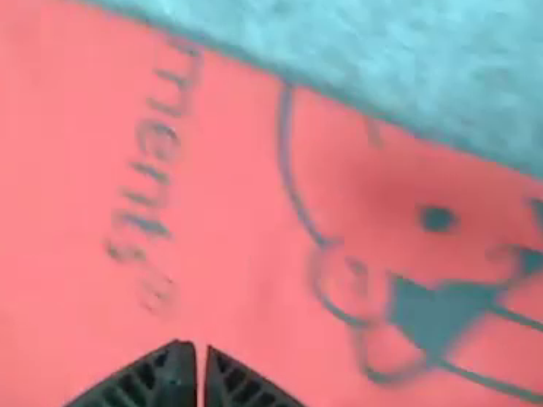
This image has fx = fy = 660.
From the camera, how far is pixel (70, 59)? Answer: Depth: 19.7 cm.
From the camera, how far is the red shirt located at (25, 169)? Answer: Depth: 19.9 cm.
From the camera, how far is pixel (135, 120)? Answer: Depth: 19.7 cm.
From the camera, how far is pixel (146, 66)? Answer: Depth: 19.6 cm.
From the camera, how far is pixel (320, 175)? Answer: Depth: 19.3 cm.
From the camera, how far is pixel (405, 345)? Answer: Depth: 19.1 cm.
